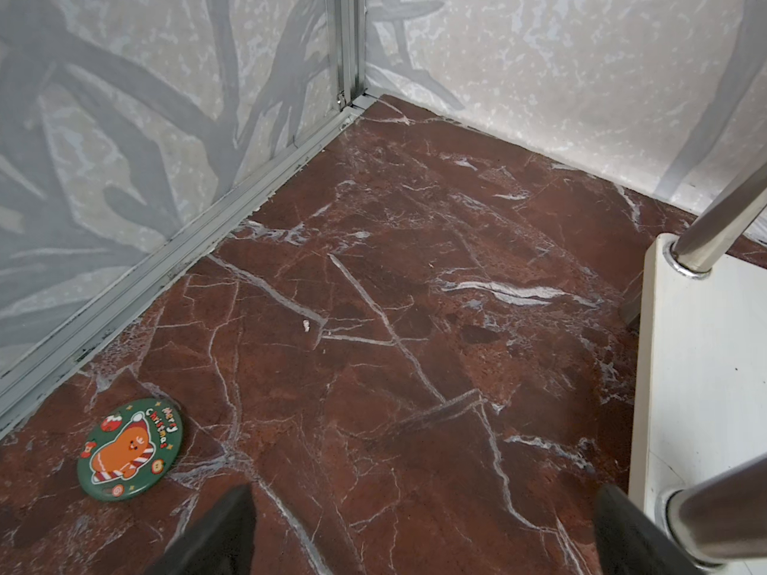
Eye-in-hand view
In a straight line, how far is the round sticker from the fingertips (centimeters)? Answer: around 20 cm
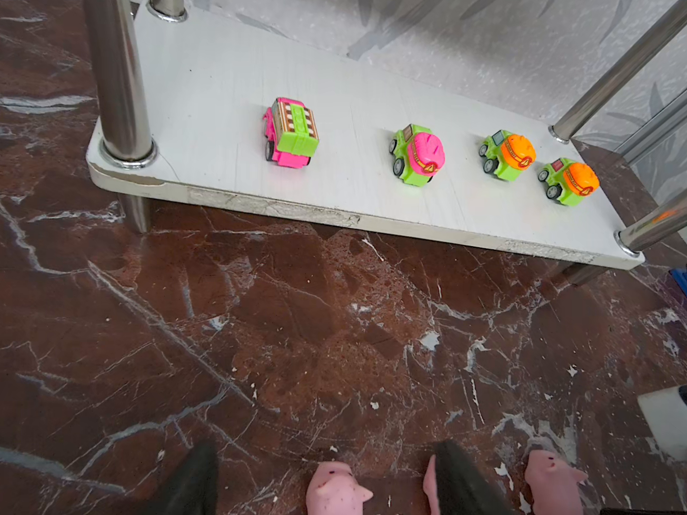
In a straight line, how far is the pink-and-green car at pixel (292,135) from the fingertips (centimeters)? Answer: around 18 cm
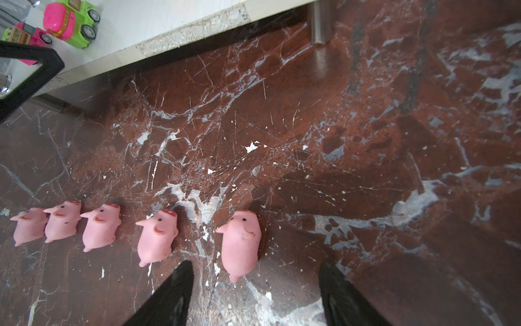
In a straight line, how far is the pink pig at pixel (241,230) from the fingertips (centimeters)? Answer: around 5 cm
